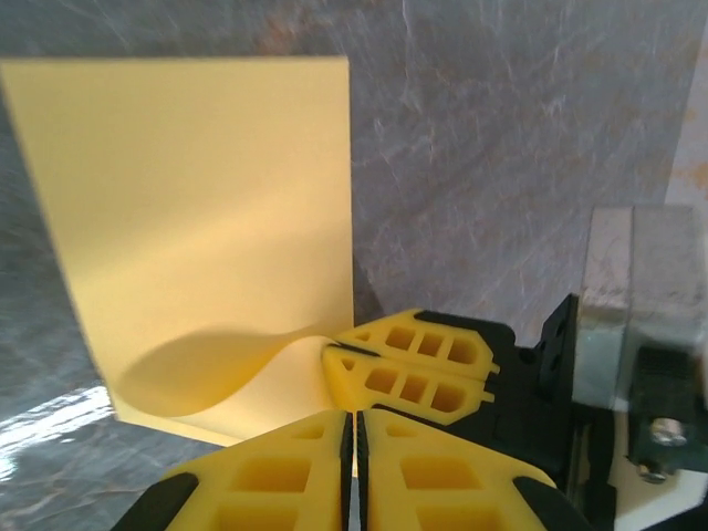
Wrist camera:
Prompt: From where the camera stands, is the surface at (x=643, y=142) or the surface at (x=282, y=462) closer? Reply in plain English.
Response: It's the surface at (x=282, y=462).

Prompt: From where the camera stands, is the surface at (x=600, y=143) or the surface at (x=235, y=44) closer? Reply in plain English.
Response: It's the surface at (x=235, y=44).

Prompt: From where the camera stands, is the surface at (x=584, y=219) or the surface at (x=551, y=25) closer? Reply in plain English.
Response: It's the surface at (x=551, y=25).

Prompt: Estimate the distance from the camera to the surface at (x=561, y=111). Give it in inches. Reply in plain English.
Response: 10.9 inches, roughly.

